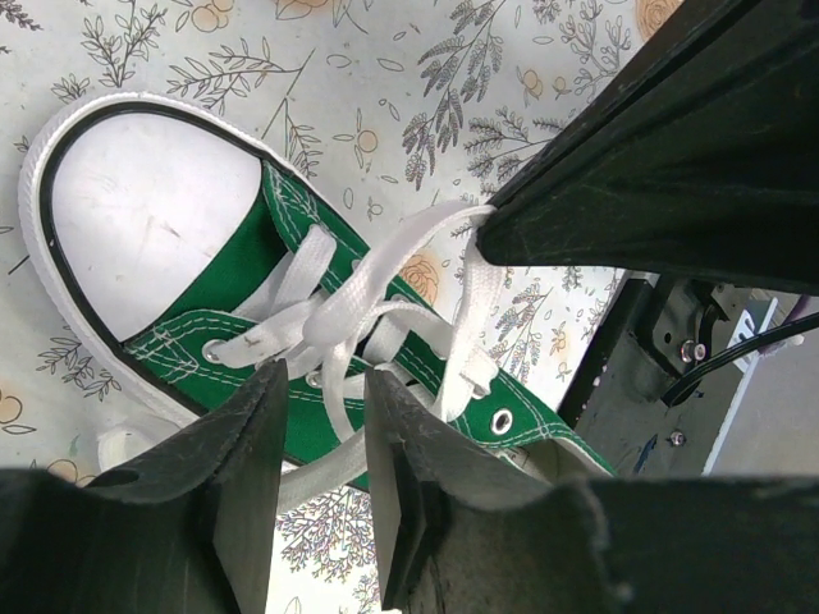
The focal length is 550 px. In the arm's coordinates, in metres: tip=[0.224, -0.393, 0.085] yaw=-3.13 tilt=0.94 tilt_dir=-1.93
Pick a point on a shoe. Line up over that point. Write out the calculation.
Shoe: at (211, 275)
Going straight down, the gripper lands at: (300, 374)
Error right in the picture ≈ -0.024 m
Error up in the picture ≈ 0.029 m
Picture right, in the arm's axes = (cos(yaw), sin(yaw)) = (cos(-3.13), sin(-3.13)) = (-1.000, -0.012)
Picture up, in the arm's axes = (-sin(yaw), cos(yaw)) = (0.012, -1.000)
Move = error right × picture right + error up × picture up = -0.024 × (-1.000, -0.012) + 0.029 × (0.012, -1.000) = (0.024, -0.029) m
New position = tip + move = (0.224, -0.393) + (0.024, -0.029) = (0.248, -0.422) m
Distance to move = √(0.024² + (-0.029)²) = 0.038 m
Already lined up (within 0.02 m)? 0.038 ≥ 0.02, so no
